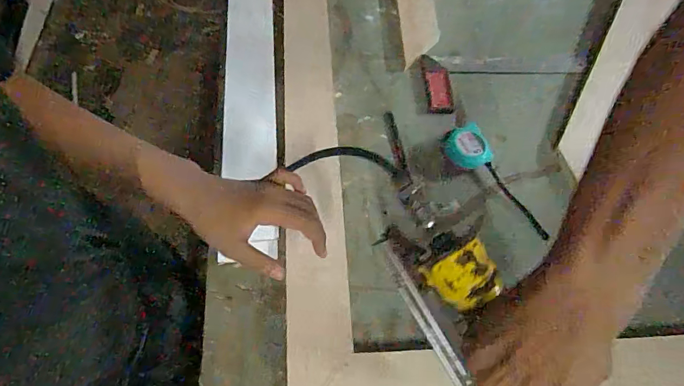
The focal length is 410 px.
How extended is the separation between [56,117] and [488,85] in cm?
63.0

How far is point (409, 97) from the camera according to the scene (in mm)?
690

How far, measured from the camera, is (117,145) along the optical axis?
39.2 centimetres

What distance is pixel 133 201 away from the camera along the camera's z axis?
1.295ft

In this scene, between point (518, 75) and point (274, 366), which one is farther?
point (518, 75)

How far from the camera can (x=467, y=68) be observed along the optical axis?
73.0 centimetres

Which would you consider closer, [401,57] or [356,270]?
[356,270]

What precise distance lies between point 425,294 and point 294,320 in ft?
0.691

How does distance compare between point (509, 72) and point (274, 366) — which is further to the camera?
point (509, 72)

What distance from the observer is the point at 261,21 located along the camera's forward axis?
3.057ft

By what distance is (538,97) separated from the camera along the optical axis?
2.339 ft

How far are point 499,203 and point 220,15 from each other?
0.523m

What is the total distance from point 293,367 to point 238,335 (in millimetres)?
81

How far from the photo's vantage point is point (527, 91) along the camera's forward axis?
72.0cm

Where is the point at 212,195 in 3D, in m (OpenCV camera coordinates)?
(-0.134, 0.003, 0.426)

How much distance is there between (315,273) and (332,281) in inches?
0.97

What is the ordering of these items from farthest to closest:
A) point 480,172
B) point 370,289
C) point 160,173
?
point 480,172 → point 370,289 → point 160,173

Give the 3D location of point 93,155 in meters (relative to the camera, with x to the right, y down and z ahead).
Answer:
(-0.225, -0.034, 0.373)

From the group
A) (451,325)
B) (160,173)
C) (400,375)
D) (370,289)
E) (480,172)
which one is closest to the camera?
(451,325)

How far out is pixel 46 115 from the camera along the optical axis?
35.2 cm

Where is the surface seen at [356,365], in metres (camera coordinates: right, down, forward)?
(0.018, 0.207, 0.498)

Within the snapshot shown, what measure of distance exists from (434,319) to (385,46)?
0.523 metres

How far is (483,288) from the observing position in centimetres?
30.0
